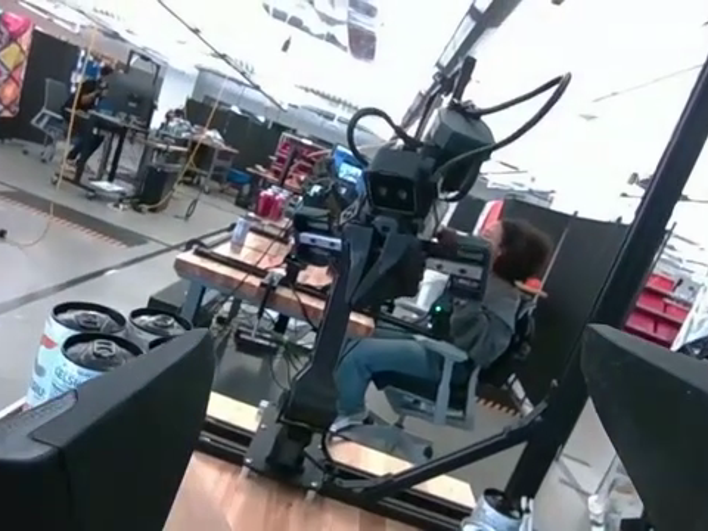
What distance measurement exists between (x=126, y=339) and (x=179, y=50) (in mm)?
5428

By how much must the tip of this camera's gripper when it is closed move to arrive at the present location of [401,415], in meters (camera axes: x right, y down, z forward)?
(0.229, 0.731, 2.281)

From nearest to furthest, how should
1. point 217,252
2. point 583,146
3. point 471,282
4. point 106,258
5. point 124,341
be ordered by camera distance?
point 124,341
point 471,282
point 217,252
point 106,258
point 583,146

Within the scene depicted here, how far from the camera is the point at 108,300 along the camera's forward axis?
3217mm

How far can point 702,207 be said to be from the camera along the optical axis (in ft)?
14.332

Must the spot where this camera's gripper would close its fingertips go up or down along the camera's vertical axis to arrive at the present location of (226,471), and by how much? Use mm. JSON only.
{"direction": "down", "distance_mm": 291}

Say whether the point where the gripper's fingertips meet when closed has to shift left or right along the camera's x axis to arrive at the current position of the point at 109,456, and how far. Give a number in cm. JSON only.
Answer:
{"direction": "left", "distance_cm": 4.5}

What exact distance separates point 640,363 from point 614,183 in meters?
5.226

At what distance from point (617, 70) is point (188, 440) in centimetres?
484.4

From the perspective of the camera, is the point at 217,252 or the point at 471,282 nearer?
the point at 471,282

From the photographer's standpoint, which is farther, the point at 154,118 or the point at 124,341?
the point at 154,118

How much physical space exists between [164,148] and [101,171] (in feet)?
2.579

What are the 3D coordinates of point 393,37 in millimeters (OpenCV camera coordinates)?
(386, -2268, 4756)

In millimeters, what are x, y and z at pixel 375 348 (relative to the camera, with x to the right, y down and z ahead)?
(88, 349, 2002)

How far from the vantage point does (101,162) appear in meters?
5.230

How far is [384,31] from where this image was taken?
15.407ft

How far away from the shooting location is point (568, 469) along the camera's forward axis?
10.531 feet

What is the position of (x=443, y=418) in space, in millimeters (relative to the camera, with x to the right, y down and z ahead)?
(391, 671, 2093)

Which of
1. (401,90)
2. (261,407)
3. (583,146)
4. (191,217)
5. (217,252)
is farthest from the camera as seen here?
(191,217)

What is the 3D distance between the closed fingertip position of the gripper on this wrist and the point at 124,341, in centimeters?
30.1

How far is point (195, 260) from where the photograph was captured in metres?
1.790

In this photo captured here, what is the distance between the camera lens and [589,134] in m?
4.510

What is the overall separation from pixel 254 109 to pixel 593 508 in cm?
458.5

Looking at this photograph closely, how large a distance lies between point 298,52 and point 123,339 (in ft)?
16.849

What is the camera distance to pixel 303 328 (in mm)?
2808

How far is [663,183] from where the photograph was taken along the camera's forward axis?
648 mm

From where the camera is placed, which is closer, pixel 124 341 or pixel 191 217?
pixel 124 341
